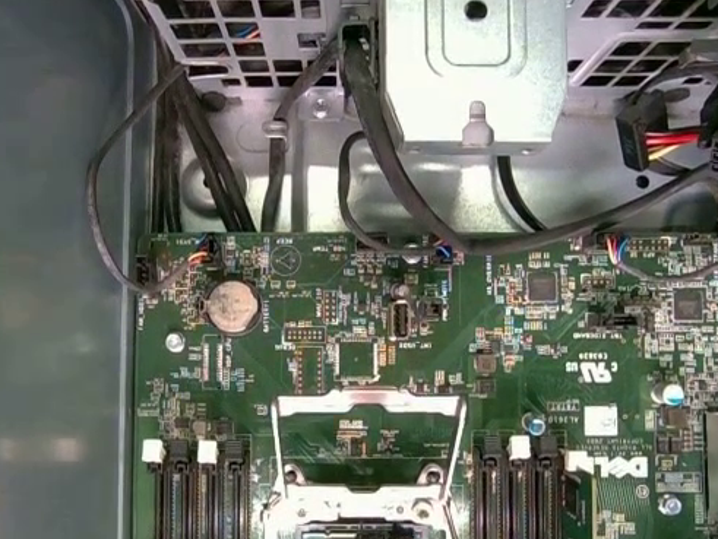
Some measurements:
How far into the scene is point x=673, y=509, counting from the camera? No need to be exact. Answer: 22 cm
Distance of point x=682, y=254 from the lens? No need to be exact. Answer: 24 cm
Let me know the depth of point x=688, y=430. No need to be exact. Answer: 23 cm
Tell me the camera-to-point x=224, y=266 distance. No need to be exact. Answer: 23 cm
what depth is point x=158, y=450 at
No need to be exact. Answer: 21 cm
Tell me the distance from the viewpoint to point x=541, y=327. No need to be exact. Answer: 23 cm
